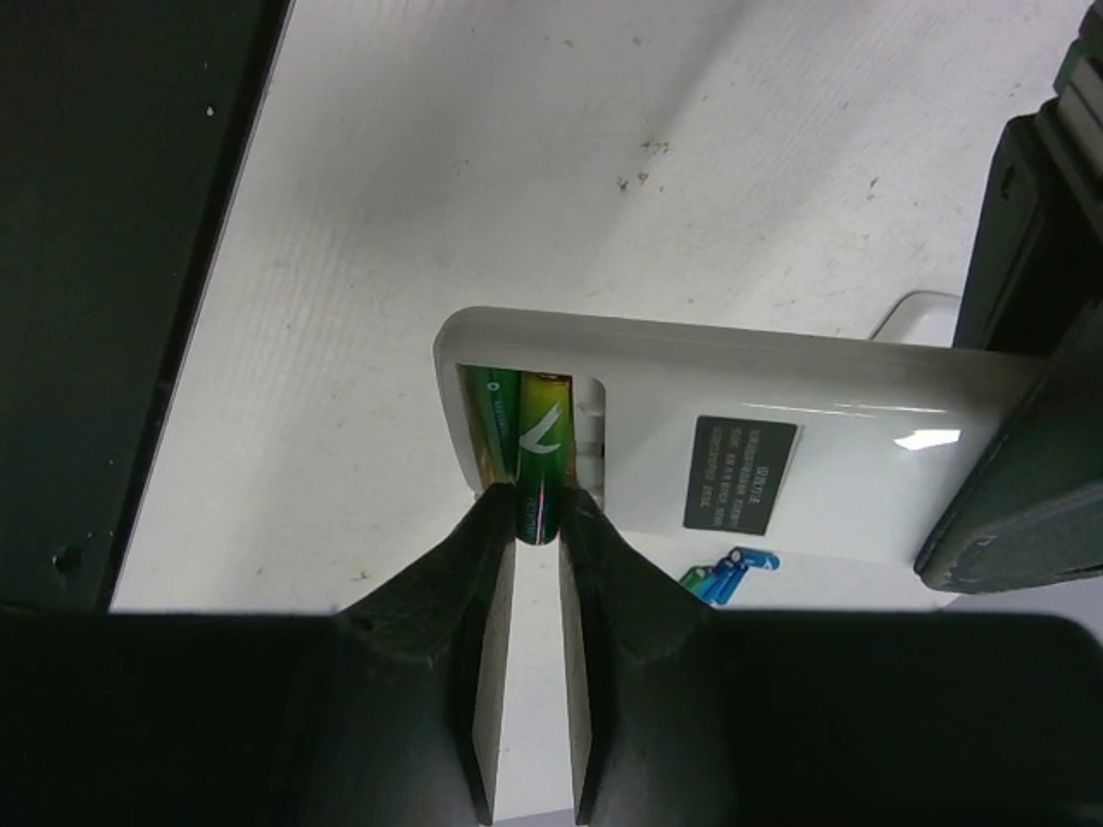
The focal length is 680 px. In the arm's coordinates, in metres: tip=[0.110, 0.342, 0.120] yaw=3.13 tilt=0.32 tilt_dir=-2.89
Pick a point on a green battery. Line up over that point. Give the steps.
Green battery: pixel (545, 443)
Going straight down, the gripper lands at: (433, 237)
Gap right in the image ~ 0.001 m
Gap up in the image ~ 0.023 m (as if seen from straight overhead; perspective puts the point's pixel below the landing spot)
Image right, in the arm's axes = (cos(yaw), sin(yaw)) = (cos(3.13), sin(3.13)) = (-1.000, 0.012)
Image up, in the arm's axes = (-sin(yaw), cos(yaw)) = (-0.012, -1.000)
Move = gap right * image right + gap up * image up = 0.001 * (-1.000, 0.012) + 0.023 * (-0.012, -1.000) = (-0.001, -0.023) m
Goal = tip + move = (0.110, 0.342) + (-0.001, -0.023) = (0.109, 0.319) m
Length of the move = sqrt((-0.001)**2 + (-0.023)**2) = 0.023 m
Lined up before moving (within 0.02 m)? 0.023 >= 0.02, so no
